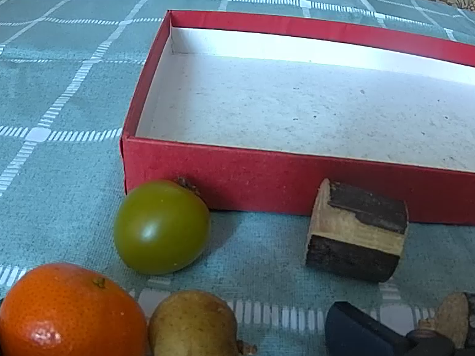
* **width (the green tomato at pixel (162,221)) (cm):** 3.3
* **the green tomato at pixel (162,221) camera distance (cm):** 15.5
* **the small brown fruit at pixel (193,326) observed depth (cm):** 12.4
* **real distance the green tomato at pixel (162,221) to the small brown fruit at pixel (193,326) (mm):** 43
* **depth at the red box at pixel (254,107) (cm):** 26.8
